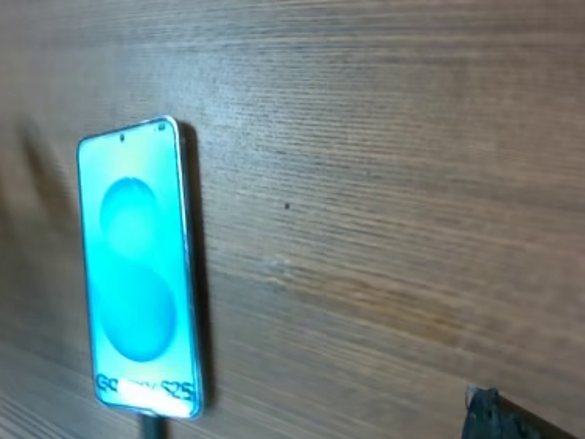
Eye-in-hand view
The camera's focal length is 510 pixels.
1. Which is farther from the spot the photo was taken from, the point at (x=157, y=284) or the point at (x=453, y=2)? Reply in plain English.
Of the point at (x=157, y=284) and the point at (x=453, y=2), the more remote from the camera is the point at (x=157, y=284).
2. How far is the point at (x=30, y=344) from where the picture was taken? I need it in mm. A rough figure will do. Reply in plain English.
Along the camera's viewing axis, the point at (x=30, y=344) is 284mm out.
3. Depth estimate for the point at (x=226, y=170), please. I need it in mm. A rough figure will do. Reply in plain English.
The point at (x=226, y=170) appears at a camera distance of 234mm.
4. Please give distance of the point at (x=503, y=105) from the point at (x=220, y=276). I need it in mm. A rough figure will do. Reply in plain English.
The point at (x=503, y=105) and the point at (x=220, y=276) sit about 136mm from each other.
